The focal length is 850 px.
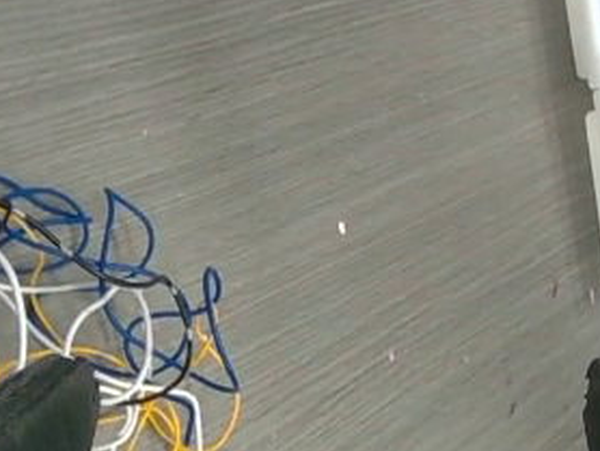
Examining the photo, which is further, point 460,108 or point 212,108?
point 460,108

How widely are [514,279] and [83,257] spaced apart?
0.229 metres

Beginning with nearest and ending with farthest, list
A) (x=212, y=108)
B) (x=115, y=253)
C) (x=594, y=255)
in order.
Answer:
(x=115, y=253) → (x=212, y=108) → (x=594, y=255)

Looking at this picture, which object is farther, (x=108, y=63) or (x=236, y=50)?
(x=236, y=50)

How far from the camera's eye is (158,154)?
312 mm

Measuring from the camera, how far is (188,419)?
0.308 metres

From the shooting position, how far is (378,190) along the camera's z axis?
37.6 centimetres

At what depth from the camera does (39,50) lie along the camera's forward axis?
0.947 feet

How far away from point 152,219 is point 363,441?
0.133 m

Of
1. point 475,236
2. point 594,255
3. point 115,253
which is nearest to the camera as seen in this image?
point 115,253

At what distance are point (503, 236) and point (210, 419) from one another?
0.189 m

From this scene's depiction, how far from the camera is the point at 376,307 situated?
1.210 ft

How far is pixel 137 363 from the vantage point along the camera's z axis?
299 millimetres

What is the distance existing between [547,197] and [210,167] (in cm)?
20.8

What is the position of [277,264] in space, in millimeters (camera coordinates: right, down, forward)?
(-9, 16, 339)

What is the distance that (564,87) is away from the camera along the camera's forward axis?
18.41 inches

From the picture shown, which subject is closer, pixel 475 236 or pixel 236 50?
pixel 236 50

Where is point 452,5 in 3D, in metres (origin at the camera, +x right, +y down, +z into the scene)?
(0.075, -0.107, 0.416)

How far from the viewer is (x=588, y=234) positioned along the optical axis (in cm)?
46.9

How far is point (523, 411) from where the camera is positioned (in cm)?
42.2

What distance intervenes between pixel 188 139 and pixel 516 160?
19.3 cm

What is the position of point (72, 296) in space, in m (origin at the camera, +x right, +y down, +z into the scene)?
(-0.076, 0.024, 0.287)

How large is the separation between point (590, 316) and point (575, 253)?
0.121ft
